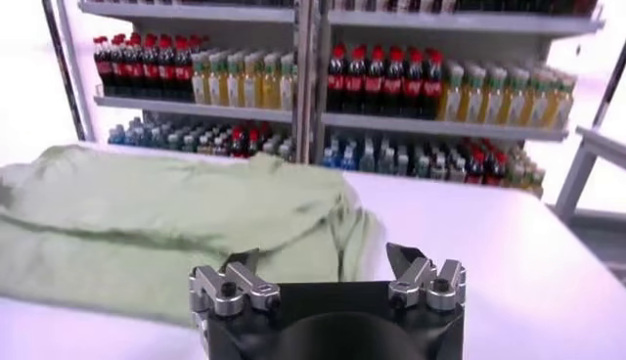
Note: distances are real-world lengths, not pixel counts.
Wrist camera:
| line length the point at [280, 146] to the point at [403, 29] | 70 centimetres |
| nearer of the point at [470, 26] and the shirt at pixel [167, 220] | the shirt at pixel [167, 220] |
| the point at [403, 29] camera distance | 133 centimetres |
| estimated 3D distance, the point at [391, 61] to the shirt at pixel [167, 220] | 101 centimetres |
